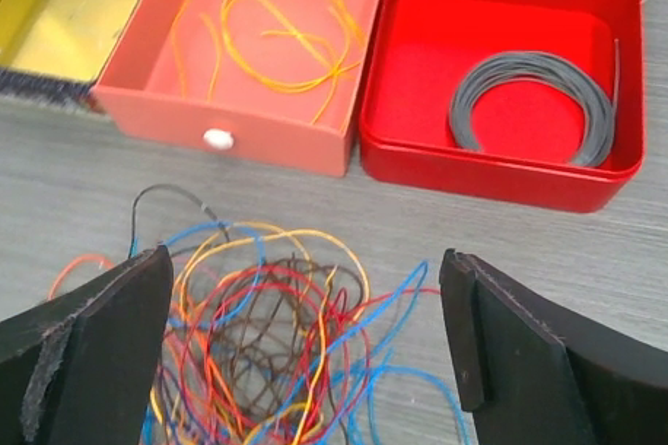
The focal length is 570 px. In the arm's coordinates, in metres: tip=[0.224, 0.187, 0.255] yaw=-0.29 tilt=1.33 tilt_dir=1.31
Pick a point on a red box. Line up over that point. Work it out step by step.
Red box: pixel (458, 5)
Spot straight below the gripper: (353, 394)
Error right in the picture: about 0.097 m
Error up in the picture: about 0.316 m
Picture right, in the arm's axes = (cos(yaw), sin(yaw)) = (cos(-0.29), sin(-0.29)) = (0.958, -0.286)
Picture up, in the arm's axes = (-sin(yaw), cos(yaw)) = (0.286, 0.958)
Move = error right * picture right + error up * picture up = 0.097 * (0.958, -0.286) + 0.316 * (0.286, 0.958) = (0.183, 0.275) m
Goal = tip + move = (0.224, 0.187) + (0.183, 0.275) = (0.407, 0.462) m
Length of the move = sqrt(0.183^2 + 0.275^2) = 0.330 m
Already lined up (within 0.02 m)? 0.330 >= 0.02, so no
